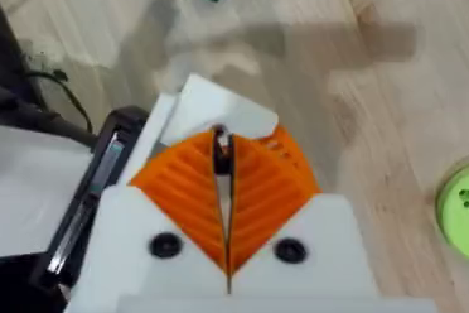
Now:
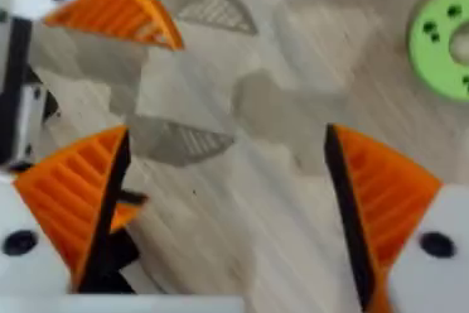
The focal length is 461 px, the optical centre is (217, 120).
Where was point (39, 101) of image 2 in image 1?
hidden
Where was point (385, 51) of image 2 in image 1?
[416, 199]
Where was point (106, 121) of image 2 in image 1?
hidden
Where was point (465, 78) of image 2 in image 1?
out of view
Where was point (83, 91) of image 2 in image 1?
hidden
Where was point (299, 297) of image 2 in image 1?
out of view
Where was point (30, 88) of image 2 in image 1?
hidden
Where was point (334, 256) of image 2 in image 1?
out of view
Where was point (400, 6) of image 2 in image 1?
[438, 165]
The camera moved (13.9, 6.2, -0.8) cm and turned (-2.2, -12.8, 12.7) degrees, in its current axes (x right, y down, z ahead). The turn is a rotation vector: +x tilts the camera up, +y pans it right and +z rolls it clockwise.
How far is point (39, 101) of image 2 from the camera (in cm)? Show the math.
Match in image 1: hidden, so can't triangulate
Depth by eye ~ 30.9 cm
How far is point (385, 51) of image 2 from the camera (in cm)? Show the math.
Match in image 1: (416, 199)
Lens distortion: small
Without the rotation = (416, 199) rotated by (2.2, 12.8, -12.7) degrees = (565, 127)
Disparity in x = 565 - 385 = 180 px
Pixels from centre = 565 - 217 = 348 px
Depth = (focal length * move right - pixels from centre * move ahead) / disparity = (461 * 13.9 - 348 * (-0.8)) / 180 = (6407.9 - (-278.4)) / 180 = 6686.3 / 180 = 37.1 cm
